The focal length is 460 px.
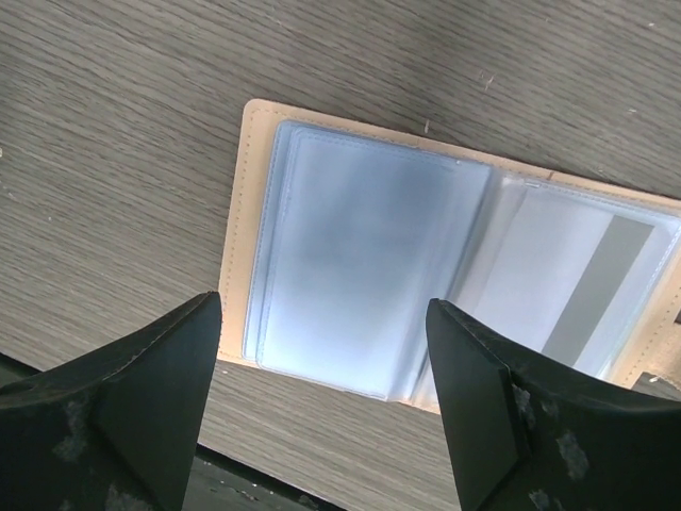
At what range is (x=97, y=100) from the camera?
0.162 meters

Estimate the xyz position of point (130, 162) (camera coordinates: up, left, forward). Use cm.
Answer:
(3.5, 7.8, 16.9)

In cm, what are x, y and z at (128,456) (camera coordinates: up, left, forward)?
(-3.7, 3.9, 8.4)

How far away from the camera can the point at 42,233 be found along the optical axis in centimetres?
18.6

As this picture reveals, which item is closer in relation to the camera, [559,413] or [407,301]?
[559,413]

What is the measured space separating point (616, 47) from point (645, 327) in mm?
93

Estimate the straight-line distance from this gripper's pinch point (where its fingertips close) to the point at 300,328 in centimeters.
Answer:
3.3

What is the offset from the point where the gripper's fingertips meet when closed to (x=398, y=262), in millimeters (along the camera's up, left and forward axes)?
(15, -28, 15)

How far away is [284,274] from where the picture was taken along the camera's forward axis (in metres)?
0.172

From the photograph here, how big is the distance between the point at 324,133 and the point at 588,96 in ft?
0.271

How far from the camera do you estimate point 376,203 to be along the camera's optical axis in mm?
158

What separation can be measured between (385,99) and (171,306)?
0.118 m

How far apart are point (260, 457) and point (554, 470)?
176 mm

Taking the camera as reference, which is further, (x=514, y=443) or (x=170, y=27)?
(x=170, y=27)

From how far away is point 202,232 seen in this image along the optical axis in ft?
0.576

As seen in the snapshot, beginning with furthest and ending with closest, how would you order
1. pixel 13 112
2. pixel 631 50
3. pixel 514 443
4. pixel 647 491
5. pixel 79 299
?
pixel 79 299
pixel 13 112
pixel 631 50
pixel 514 443
pixel 647 491

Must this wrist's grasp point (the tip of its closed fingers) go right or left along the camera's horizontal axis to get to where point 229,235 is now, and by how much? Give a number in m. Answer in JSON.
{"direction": "left", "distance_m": 0.035}

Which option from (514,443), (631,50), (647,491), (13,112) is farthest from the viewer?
(13,112)

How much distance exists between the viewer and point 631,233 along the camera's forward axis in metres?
0.150

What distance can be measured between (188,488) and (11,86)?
0.196 metres

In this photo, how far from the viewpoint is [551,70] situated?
140mm

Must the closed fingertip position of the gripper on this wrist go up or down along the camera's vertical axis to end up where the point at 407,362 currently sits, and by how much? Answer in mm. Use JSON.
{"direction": "down", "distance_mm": 24}

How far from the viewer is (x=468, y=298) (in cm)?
16.4

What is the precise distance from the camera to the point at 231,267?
178mm

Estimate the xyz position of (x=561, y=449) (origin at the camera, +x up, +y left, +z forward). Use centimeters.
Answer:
(-2.7, -3.1, 6.5)

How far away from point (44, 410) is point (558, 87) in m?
0.152
